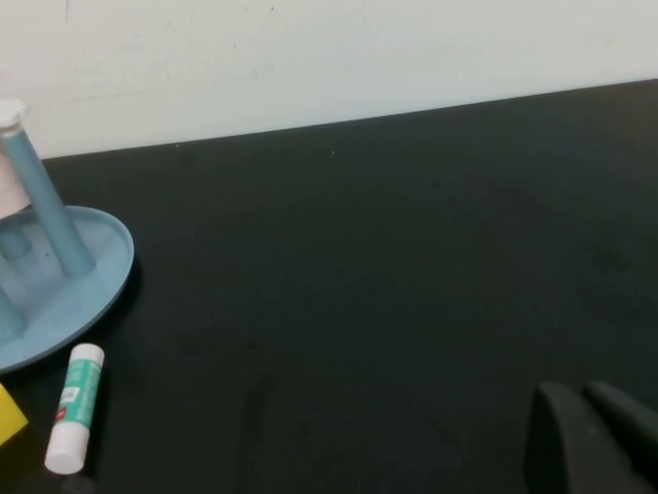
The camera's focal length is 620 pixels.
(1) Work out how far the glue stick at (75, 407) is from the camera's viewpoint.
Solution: 338 millimeters
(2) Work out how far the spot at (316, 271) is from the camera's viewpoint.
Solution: 424 millimeters
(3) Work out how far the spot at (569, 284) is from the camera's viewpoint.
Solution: 396 millimeters
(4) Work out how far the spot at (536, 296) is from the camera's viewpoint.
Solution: 390 millimeters
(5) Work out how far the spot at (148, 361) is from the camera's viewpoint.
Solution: 376 millimeters
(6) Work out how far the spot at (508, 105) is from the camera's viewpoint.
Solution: 570 millimeters
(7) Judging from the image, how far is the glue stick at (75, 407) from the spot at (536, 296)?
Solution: 278 millimeters
